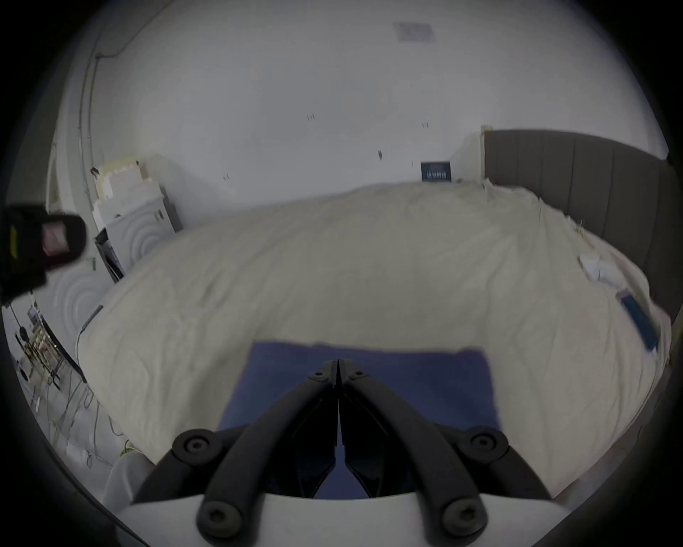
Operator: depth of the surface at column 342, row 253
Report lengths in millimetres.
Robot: 407 millimetres
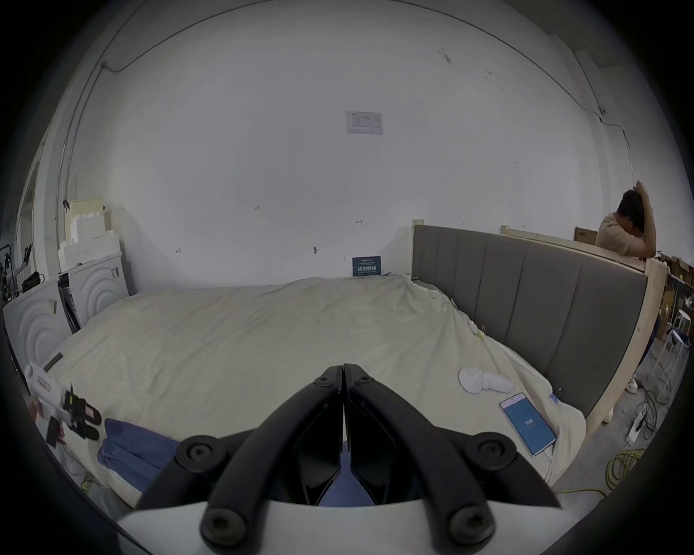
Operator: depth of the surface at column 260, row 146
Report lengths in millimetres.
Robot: 1001 millimetres
